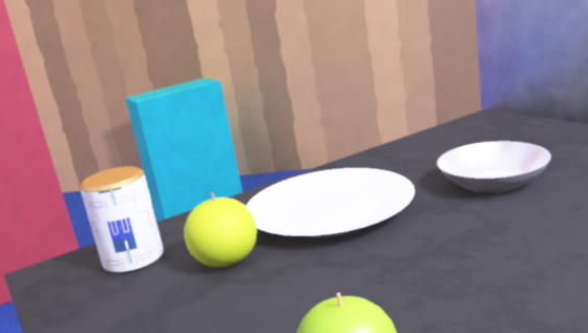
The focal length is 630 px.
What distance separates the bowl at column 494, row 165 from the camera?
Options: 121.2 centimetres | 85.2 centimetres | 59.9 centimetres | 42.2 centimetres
85.2 centimetres

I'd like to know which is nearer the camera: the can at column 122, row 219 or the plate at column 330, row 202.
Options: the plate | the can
the can

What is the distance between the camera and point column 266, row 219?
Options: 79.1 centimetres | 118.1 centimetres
79.1 centimetres

